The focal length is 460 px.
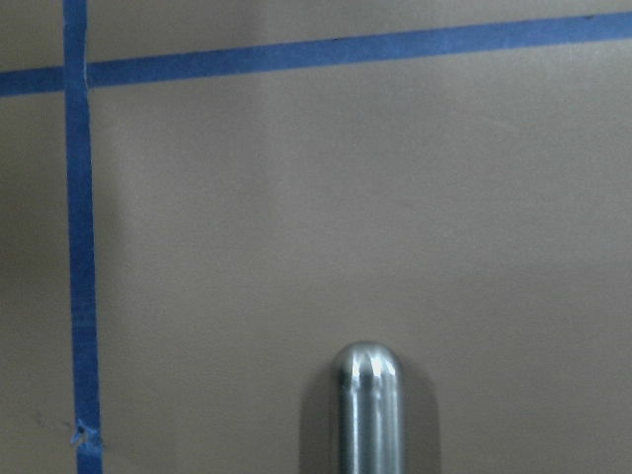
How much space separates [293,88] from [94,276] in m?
0.101

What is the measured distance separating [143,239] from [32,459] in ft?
0.300

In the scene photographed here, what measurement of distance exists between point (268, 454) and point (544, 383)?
3.87 inches

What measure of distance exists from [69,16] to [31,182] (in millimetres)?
66

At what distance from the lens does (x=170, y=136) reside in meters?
0.170

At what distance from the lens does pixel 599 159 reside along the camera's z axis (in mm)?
158

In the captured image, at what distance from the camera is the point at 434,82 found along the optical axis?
164mm

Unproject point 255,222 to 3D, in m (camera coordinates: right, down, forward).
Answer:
(-0.022, -0.006, 0.166)

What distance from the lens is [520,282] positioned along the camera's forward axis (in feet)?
0.519

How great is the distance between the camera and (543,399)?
156mm

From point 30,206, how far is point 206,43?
91mm

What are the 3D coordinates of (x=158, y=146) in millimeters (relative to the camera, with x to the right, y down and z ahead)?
(-59, -35, 171)

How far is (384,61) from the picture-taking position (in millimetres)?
166

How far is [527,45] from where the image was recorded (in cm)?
16.2

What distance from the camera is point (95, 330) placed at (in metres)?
0.169

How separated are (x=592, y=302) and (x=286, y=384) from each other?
10.9cm

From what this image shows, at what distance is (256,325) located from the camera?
163 mm

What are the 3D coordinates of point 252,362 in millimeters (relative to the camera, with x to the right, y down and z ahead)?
(-23, 44, 163)
